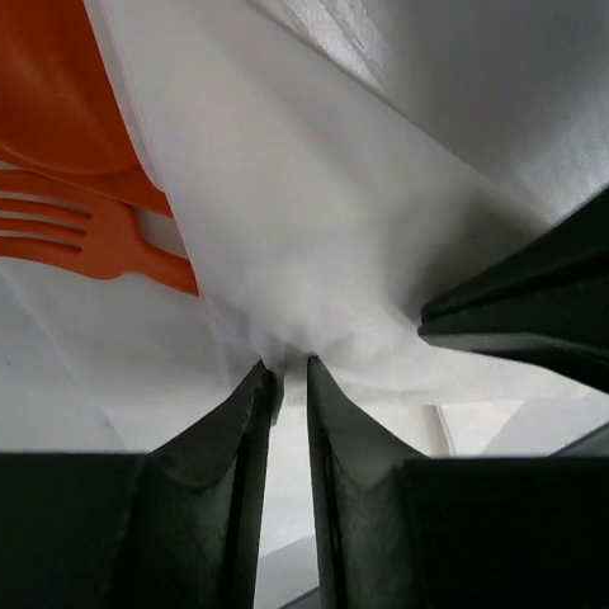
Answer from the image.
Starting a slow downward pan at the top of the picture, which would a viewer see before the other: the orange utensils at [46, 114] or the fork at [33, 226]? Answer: The orange utensils
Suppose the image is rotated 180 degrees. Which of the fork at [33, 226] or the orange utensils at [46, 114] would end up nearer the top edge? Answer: The fork
